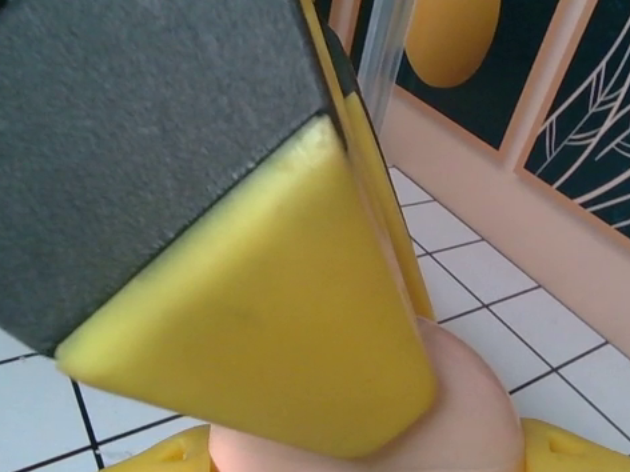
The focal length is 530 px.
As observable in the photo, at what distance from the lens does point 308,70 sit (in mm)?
45

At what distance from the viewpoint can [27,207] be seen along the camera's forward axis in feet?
0.16

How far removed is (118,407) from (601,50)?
0.55m

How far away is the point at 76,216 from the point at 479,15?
683 millimetres

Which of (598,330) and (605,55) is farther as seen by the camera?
(598,330)

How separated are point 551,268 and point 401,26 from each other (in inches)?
15.50

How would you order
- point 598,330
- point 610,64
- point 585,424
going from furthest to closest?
point 598,330 > point 610,64 > point 585,424

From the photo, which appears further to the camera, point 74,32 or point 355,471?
point 355,471

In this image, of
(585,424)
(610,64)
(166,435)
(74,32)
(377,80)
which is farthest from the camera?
(377,80)

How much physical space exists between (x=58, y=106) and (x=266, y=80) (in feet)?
0.06

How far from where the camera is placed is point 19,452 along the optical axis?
13.98 inches

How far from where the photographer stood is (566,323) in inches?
22.24

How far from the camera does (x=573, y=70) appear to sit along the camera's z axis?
545 mm

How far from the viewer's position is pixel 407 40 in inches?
29.51

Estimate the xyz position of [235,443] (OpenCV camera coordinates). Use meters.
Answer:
(-0.011, 0.029, 0.073)

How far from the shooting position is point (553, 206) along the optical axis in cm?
58.8

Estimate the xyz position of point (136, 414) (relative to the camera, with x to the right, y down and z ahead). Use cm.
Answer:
(-13.1, 13.2, 39.2)

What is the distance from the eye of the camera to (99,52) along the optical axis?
0.04m

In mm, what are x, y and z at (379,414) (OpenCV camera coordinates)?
(8, 21, 61)

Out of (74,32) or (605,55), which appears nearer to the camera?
(74,32)

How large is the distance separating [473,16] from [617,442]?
0.50 meters

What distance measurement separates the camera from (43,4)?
0.145 feet

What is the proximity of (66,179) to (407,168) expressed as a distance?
2.518 feet
